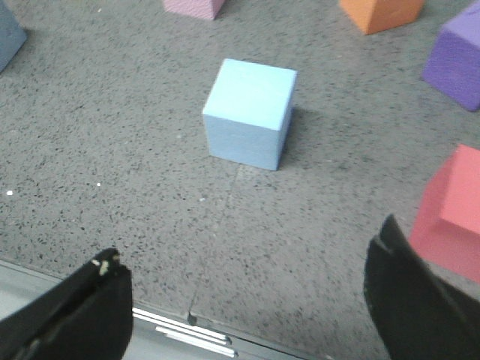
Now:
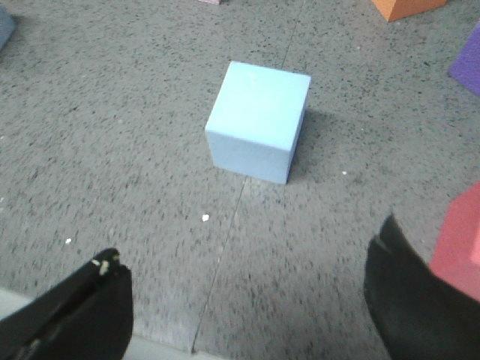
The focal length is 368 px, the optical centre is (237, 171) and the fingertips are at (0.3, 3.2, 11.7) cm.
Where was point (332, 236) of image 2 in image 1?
[319, 215]
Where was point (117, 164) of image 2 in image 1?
[120, 153]
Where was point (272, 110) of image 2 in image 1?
[262, 97]
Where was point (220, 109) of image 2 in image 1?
[216, 98]
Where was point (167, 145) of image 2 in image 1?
[167, 137]
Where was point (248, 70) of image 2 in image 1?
[241, 66]
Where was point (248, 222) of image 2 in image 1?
[242, 203]
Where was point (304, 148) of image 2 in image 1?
[292, 139]
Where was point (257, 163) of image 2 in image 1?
[250, 148]
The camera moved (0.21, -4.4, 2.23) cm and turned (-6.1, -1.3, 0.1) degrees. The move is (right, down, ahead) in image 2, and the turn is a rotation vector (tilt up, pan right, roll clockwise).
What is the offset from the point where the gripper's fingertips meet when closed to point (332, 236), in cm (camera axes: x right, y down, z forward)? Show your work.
In image 1: (319, 215)
Lens distortion: small
With the camera's turn undone = (319, 215) rotated by (6.1, 1.3, -0.1) degrees = (327, 176)
Parallax in y = 176 - 236 = -60 px
Pixels from centre = 176 - 171 = 5 px
Depth = (focal length · move down - pixels from centre · move ahead) / parallax = (368 · (-4.4) - 5 · 2.23) / (-60) = (-1619.2 - 11.15) / (-60) = -1630.35 / (-60) = 27.2 cm
Right of the camera = (x - centre x) · depth / focal length = (332 - 237) · 27.2 / 368 = 7.0 cm
Down from the camera = (y - centre y) · depth / focal length = (236 - 171) · 27.2 / 368 = 4.8 cm
From the fingertips = (right, down, depth) - fingertips = (7.0, 4.8, 27.2) - (0.3, 3.2, 11.7) = (6.7, 1.6, 15.5) cm
Between the fingers? no
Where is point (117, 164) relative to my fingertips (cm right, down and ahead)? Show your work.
In image 1: (120, 153)
Lens distortion: small
With the camera's turn undone = (120, 153) rotated by (6.1, 1.3, -0.1) degrees = (128, 114)
Parallax in y = 114 - 164 = -50 px
Pixels from centre = 114 - 171 = -57 px
Depth = (focal length · move down - pixels from centre · move ahead) / parallax = (368 · (-4.4) - (-57) · 2.23) / (-50) = (-1619.2 - (-127.11)) / (-50) = -1492.09 / (-50) = 29.8 cm
Right of the camera = (x - centre x) · depth / focal length = (117 - 237) · 29.8 / 368 = -9.7 cm
Down from the camera = (y - centre y) · depth / focal length = (164 - 171) · 29.8 / 368 = -0.6 cm
From the fingertips = (right, down, depth) - fingertips = (-9.7, -0.6, 29.8) - (0.3, 3.2, 11.7) = (-10.0, -3.8, 18.1) cm
Between the fingers? no
